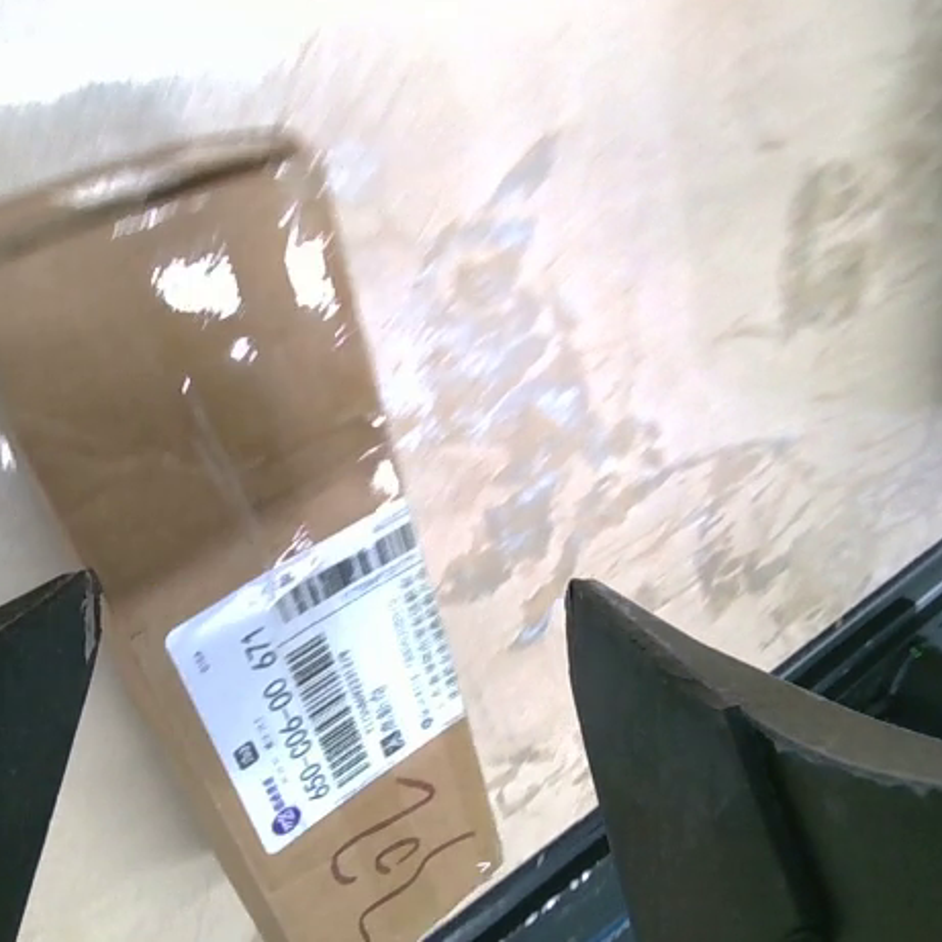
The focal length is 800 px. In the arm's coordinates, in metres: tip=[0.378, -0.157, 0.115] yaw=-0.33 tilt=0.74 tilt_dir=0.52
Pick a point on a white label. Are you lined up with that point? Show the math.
White label: pixel (315, 675)
Where the gripper would land, going straight down: (266, 537)
Error right in the image ≈ 0.012 m
Error up in the image ≈ -0.039 m
Image right, in the arm's axes = (cos(yaw), sin(yaw)) = (cos(-0.33), sin(-0.33)) = (0.946, -0.324)
Image up, in the arm's axes = (-sin(yaw), cos(yaw)) = (0.324, 0.946)
Move = error right * image right + error up * image up = 0.012 * (0.946, -0.324) + (-0.039) * (0.324, 0.946) = (-0.001, -0.041) m
Goal = tip + move = (0.378, -0.157) + (-0.001, -0.041) = (0.377, -0.198) m
Distance to move = sqrt((-0.001)^2 + (-0.041)^2) = 0.041 m
Lined up (within 0.02 m)? 0.041 >= 0.02, so no
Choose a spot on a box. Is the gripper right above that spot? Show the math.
Box: pixel (152, 307)
Where the gripper would land, going straight down: (266, 537)
Error right in the image ≈ -0.023 m
Error up in the image ≈ 0.050 m
Image right, in the arm's axes = (cos(yaw), sin(yaw)) = (cos(-0.33), sin(-0.33)) = (0.946, -0.324)
Image up, in the arm's axes = (-sin(yaw), cos(yaw)) = (0.324, 0.946)
Move = error right * image right + error up * image up = -0.023 * (0.946, -0.324) + 0.050 * (0.324, 0.946) = (-0.006, 0.055) m
Goal = tip + move = (0.378, -0.157) + (-0.006, 0.055) = (0.372, -0.102) m
Distance to move = sqrt((-0.006)^2 + 0.055^2) = 0.055 m
Lined up (within 0.02 m)? 0.055 >= 0.02, so no
